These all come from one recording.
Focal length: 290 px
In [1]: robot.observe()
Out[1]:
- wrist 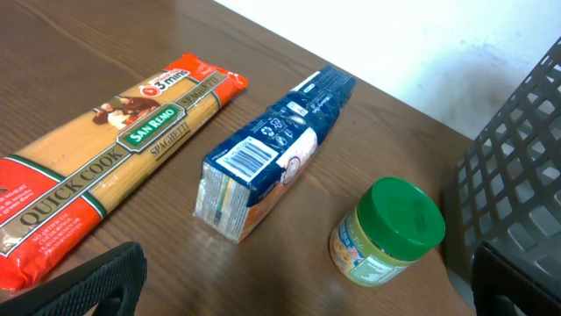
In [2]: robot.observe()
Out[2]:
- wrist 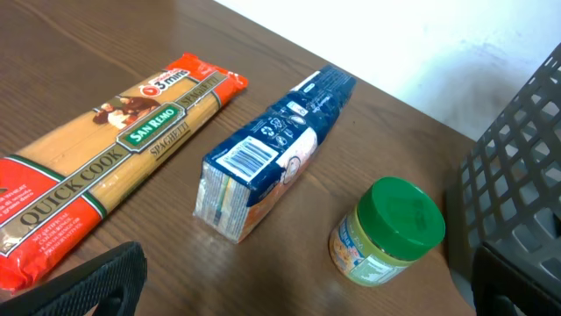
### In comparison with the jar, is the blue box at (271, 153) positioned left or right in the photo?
left

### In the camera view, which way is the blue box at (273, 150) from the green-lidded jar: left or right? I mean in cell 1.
left

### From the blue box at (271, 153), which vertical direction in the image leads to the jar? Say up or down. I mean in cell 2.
down

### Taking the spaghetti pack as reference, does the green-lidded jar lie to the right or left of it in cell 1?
right

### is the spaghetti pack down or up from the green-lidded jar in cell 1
up

